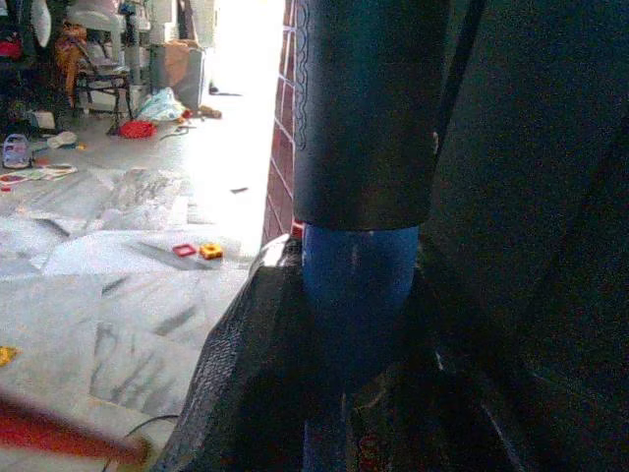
the depth at the dark sleeve at (369, 108)? Answer in a sentence. From the lens, the dark sleeve at (369, 108) is about 0.059 m away.
How far is the blue broom handle at (357, 286) from me, looking through this camera? Answer in a sentence. The distance from the camera to the blue broom handle at (357, 286) comes out to 0.065 m.
Does the spot at pixel (92, 334) appear deeper in the image than the spot at pixel (370, 162)? (yes/no) Yes
Is it the case that the spot at pixel (380, 226) lies farther from the camera than the spot at pixel (24, 336)? (yes/no) No
0.04 m — is the spot at pixel (386, 325) closer than that to the camera? (yes/no) No
Camera-to-spot at pixel (310, 226) range? Answer in a sentence. From the viewpoint of this photo, the spot at pixel (310, 226) is 0.067 m away.
